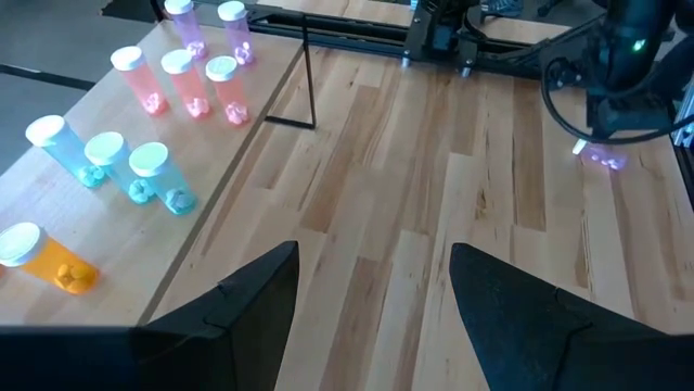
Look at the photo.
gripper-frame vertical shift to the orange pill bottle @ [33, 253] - Down: 46 mm
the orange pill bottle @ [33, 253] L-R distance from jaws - Left: 199 mm
